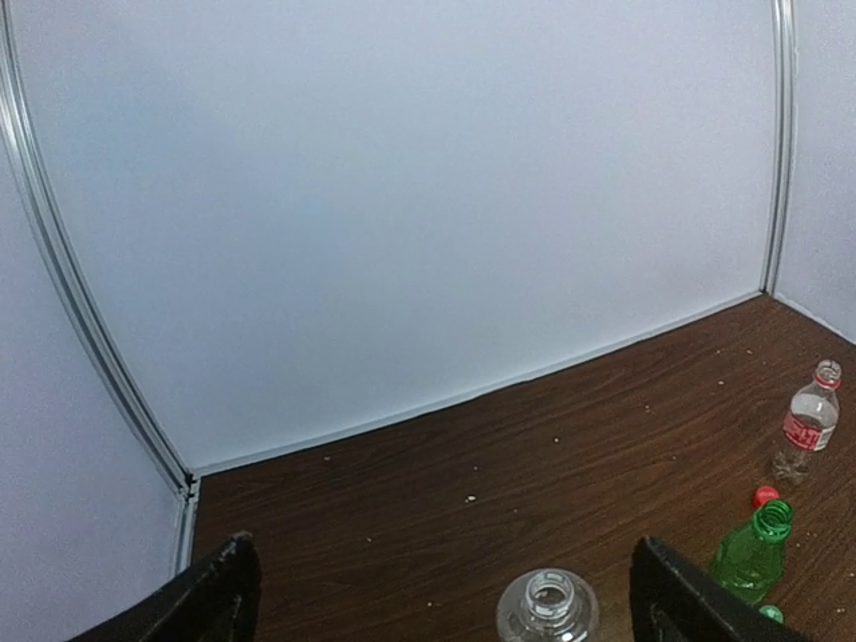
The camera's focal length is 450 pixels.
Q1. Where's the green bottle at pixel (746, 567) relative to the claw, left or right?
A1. right

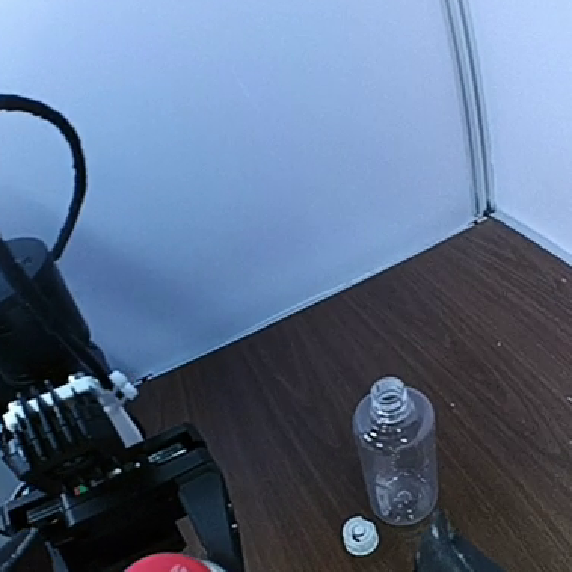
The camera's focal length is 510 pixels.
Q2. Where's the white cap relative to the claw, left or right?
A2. right

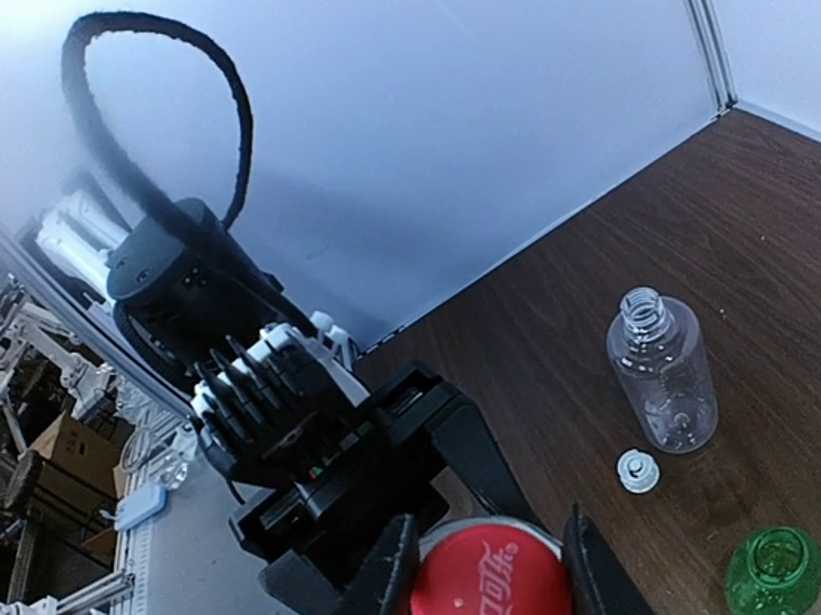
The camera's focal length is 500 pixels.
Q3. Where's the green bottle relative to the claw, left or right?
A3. right

